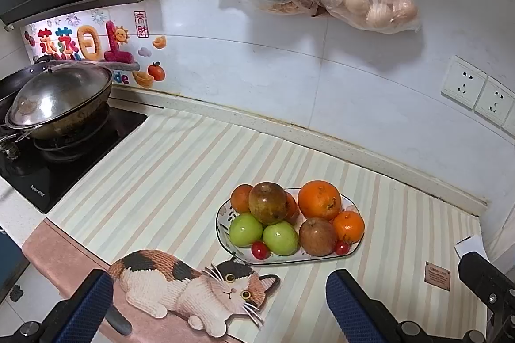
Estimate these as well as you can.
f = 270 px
Prompt: Can you estimate how wide the brown round fruit at 268,197 actually is?
Response: around 0.060 m

Prompt: Need the closer of the black hob and the smaller orange at 347,223 to the camera.
Response: the smaller orange

